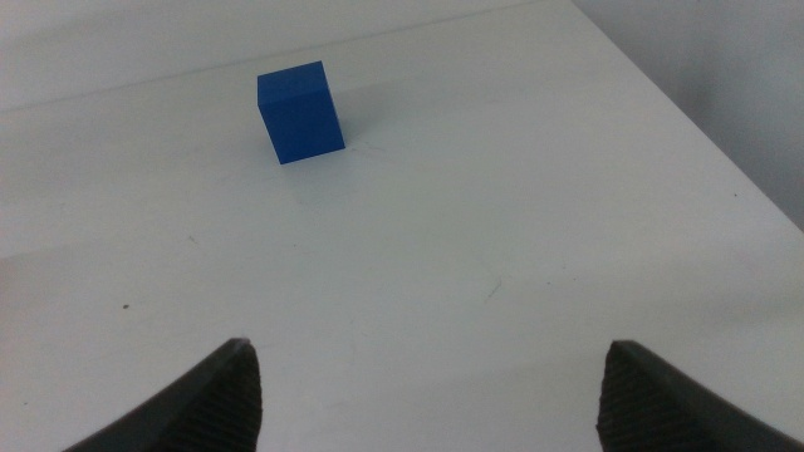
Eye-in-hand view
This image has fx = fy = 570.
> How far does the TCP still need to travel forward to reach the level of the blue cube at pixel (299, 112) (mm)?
The axial distance from the jaws to the blue cube at pixel (299, 112) is 313 millimeters.
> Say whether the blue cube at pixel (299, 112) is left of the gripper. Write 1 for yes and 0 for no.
1
